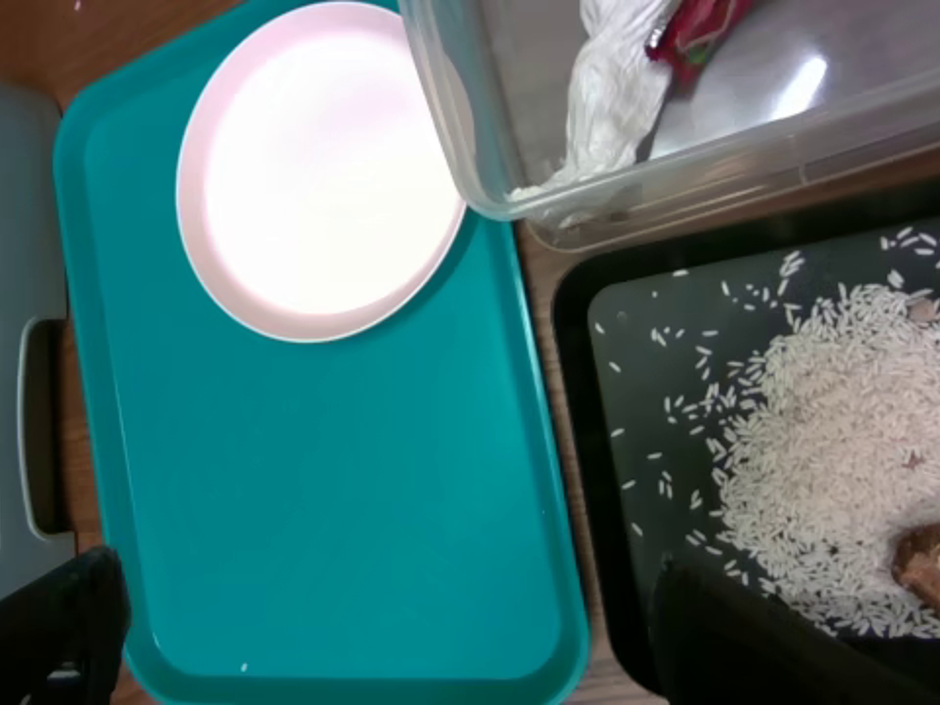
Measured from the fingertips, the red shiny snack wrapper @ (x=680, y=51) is 10.3in away.
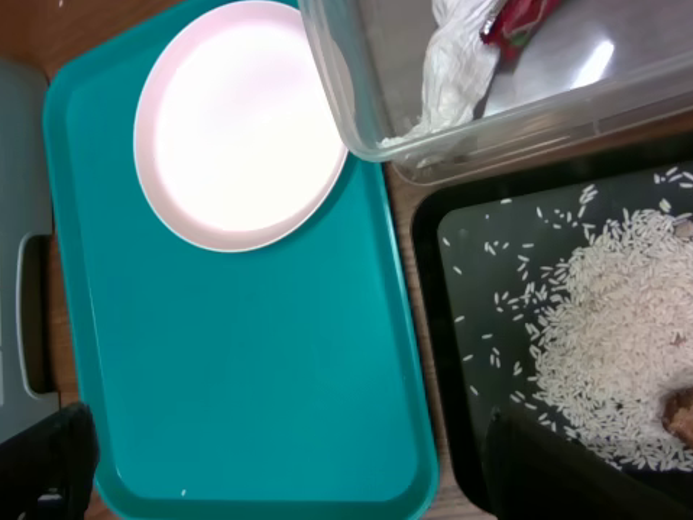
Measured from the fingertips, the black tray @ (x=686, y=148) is 11.1in away.
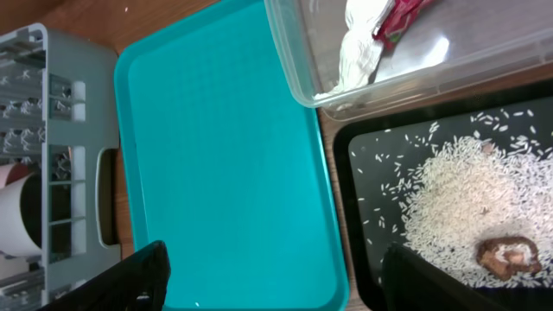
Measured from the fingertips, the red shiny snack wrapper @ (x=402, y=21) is 10.6in away.
